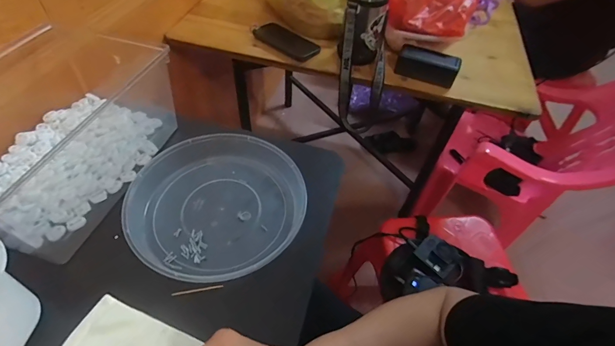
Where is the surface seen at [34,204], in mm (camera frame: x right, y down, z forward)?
(-369, 43, 446)

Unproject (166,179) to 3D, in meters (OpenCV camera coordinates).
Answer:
(-0.206, 0.009, 0.482)

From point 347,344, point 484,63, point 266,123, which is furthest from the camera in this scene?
point 266,123

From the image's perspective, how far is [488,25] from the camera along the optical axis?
39.42 inches

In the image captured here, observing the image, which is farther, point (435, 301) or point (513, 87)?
point (513, 87)

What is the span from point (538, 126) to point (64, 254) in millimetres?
1798

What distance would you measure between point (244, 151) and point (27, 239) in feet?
0.98

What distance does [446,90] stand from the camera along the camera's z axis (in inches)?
28.52

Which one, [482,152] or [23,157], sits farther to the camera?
[482,152]

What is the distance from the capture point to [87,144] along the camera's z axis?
0.50 m

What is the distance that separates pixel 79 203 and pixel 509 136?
144.7 cm

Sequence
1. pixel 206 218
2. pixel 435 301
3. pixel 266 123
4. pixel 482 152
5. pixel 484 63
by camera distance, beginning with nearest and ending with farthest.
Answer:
pixel 435 301
pixel 206 218
pixel 484 63
pixel 482 152
pixel 266 123

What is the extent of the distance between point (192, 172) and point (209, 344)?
0.903 ft

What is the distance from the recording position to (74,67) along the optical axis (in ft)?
1.83

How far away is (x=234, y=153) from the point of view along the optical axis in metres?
0.53

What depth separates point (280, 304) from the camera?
493 mm

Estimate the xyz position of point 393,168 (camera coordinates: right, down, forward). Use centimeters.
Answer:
(34.4, -1.7, 132.5)

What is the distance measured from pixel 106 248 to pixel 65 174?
4.97 inches

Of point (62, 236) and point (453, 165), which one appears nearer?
point (62, 236)

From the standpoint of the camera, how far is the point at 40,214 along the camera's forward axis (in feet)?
1.45

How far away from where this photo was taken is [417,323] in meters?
0.37

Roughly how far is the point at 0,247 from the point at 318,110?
146.7cm

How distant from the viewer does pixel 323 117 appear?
5.490 ft
